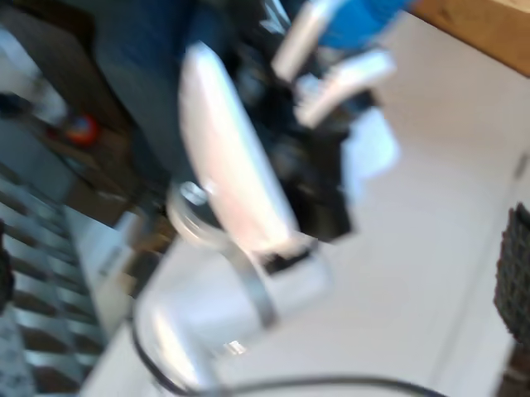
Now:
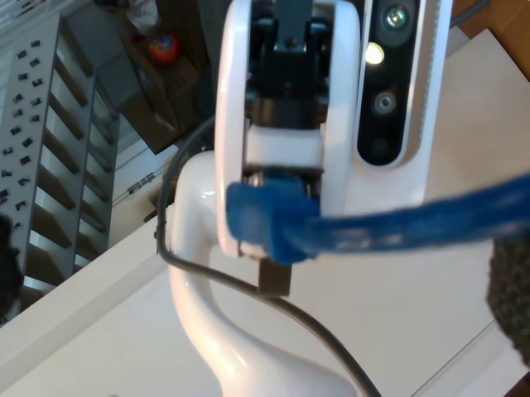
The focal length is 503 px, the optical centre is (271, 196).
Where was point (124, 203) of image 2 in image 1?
[103, 287]
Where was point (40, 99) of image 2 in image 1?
out of view
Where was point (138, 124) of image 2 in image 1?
[86, 208]
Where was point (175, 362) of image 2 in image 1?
out of view
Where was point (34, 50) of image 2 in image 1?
out of view
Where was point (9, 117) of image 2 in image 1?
out of view
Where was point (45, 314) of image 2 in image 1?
out of view
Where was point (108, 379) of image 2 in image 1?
out of view
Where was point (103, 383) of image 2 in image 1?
out of view
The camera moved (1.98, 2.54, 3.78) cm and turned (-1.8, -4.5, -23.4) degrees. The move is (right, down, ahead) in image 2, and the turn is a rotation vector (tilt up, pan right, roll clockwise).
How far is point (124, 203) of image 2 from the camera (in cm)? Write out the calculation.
Same point in image 1: (103, 287)
Lens distortion: small
With the camera's turn undone = (103, 287) rotated by (1.8, 4.5, 23.4) degrees = (127, 205)
Disparity in x = 127 - 124 = 3 px, too small to triangulate
Depth ≈ 470.0 cm
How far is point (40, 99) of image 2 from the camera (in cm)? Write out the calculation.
Same point in image 1: out of view, so can't triangulate
Depth ≈ 325.3 cm
